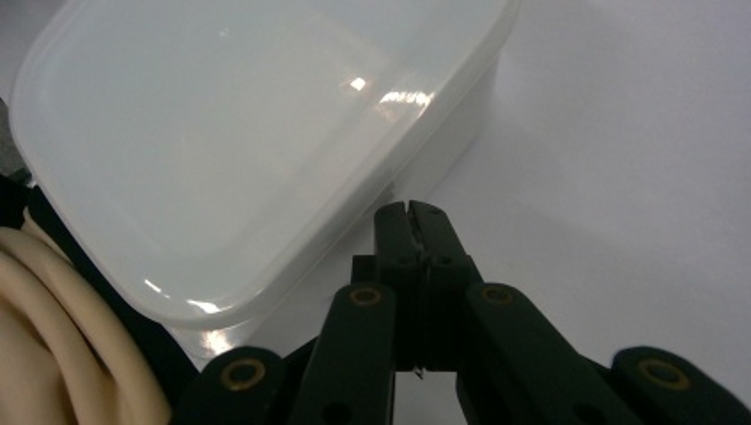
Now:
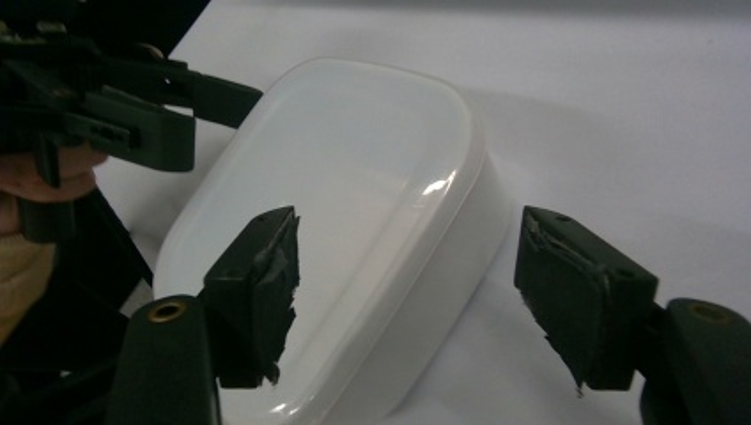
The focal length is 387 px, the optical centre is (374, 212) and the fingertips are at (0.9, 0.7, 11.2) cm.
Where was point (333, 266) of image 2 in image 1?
[282, 142]
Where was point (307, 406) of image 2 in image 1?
[249, 301]
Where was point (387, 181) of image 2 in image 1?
[365, 51]
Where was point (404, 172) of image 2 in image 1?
[392, 45]
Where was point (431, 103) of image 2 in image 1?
out of view
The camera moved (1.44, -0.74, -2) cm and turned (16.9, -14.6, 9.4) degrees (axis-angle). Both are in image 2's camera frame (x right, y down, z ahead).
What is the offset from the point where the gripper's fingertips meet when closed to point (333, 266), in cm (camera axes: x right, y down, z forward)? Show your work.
Same point in image 1: (282, 142)
Lens distortion: small
With the camera's turn undone = (282, 142) rotated by (-16.9, 14.6, -9.4) degrees = (382, 265)
Disparity in x = 382 - 333 = 49 px
Pixels from centre = 382 - 374 = 8 px
Depth = (focal length * move right - pixels from centre * move ahead) / disparity = (387 * 1.44 - 8 * (-2)) / 49 = (557.28 - (-16)) / 49 = 573.28 / 49 = 11.7 cm
Right of the camera = (x - centre x) * depth / focal length = (333 - 374) * 11.7 / 387 = -1.2 cm
Down from the camera = (y - centre y) * depth / focal length = (266 - 212) * 11.7 / 387 = 1.6 cm
From the fingertips = (right, down, depth) - fingertips = (-1.2, 1.6, 11.7) - (0.9, 0.7, 11.2) = (-2.1, 0.9, 0.5) cm
Would the fingertips close on that exact spot? maybe
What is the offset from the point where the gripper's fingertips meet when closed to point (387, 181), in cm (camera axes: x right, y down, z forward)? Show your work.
Same point in image 1: (365, 51)
Lens distortion: small
With the camera's turn undone = (365, 51) rotated by (-16.9, 14.6, -9.4) degrees = (446, 167)
Disparity in x = 446 - 387 = 59 px
Pixels from centre = 446 - 374 = 72 px
Depth = (focal length * move right - pixels from centre * move ahead) / disparity = (387 * 1.44 - 72 * (-2)) / 59 = (557.28 - (-144)) / 59 = 701.28 / 59 = 11.9 cm
Right of the camera = (x - centre x) * depth / focal length = (387 - 374) * 11.9 / 387 = 0.4 cm
Down from the camera = (y - centre y) * depth / focal length = (181 - 212) * 11.9 / 387 = -1.0 cm
From the fingertips = (right, down, depth) - fingertips = (0.4, -1.0, 11.9) - (0.9, 0.7, 11.2) = (-0.5, -1.7, 0.7) cm
Would the fingertips close on that exact spot? maybe
